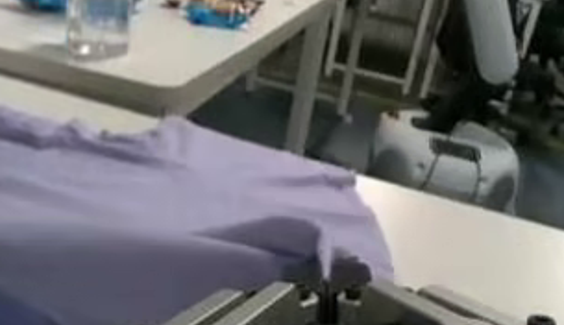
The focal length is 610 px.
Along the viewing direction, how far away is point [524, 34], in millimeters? About 3311 mm
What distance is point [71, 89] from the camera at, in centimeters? About 66.0 cm
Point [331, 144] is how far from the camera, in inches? About 108.7 in
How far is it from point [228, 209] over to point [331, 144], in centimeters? About 234.7 cm
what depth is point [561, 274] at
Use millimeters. About 423 mm
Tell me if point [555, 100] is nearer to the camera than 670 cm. Yep
